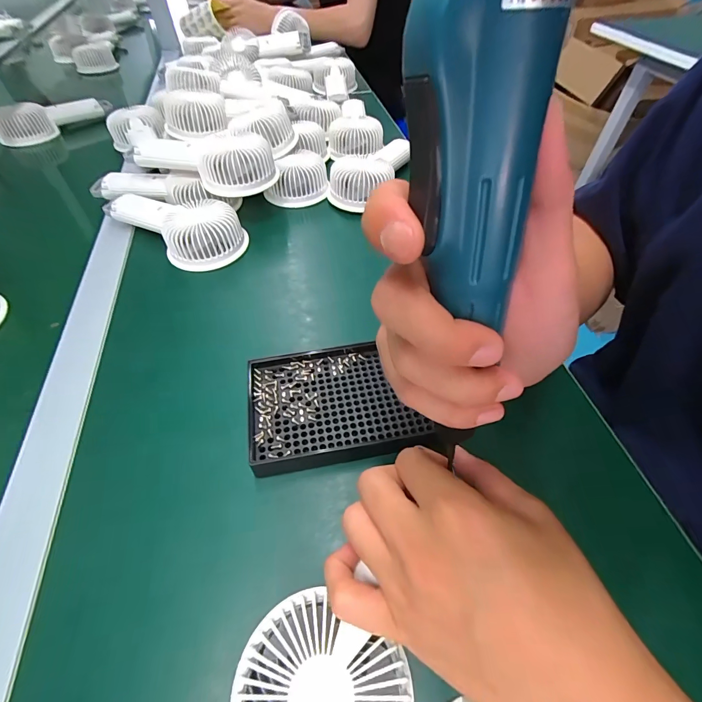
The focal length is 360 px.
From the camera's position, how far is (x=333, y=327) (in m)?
0.336

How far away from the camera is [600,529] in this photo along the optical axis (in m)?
0.243

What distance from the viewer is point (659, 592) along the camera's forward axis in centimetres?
21.9

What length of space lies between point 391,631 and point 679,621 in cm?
17.9

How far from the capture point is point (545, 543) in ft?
0.523

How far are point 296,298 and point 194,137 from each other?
0.303 metres

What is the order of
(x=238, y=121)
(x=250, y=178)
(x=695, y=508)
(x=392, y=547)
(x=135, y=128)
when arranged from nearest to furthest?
(x=392, y=547), (x=695, y=508), (x=250, y=178), (x=238, y=121), (x=135, y=128)

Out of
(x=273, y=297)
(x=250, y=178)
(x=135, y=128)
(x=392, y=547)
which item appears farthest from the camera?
(x=135, y=128)

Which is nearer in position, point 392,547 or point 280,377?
point 392,547

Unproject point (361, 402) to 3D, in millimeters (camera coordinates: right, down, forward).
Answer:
(8, 40, 278)

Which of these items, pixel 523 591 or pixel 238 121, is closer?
pixel 523 591

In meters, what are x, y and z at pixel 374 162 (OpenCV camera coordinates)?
(0.030, -0.239, 0.456)

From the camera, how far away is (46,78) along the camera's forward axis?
996mm

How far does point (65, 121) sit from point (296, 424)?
2.355 feet

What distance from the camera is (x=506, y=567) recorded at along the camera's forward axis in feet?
0.473

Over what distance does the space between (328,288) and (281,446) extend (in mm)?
178

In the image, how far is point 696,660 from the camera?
0.194 meters

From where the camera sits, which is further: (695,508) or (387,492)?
(695,508)

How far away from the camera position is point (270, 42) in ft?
2.286

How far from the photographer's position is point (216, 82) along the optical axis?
546 millimetres

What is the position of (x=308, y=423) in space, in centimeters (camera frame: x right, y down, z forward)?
(-3.1, 5.4, 26.8)

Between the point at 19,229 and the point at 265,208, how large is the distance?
57.4cm

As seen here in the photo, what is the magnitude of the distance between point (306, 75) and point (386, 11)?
458 mm
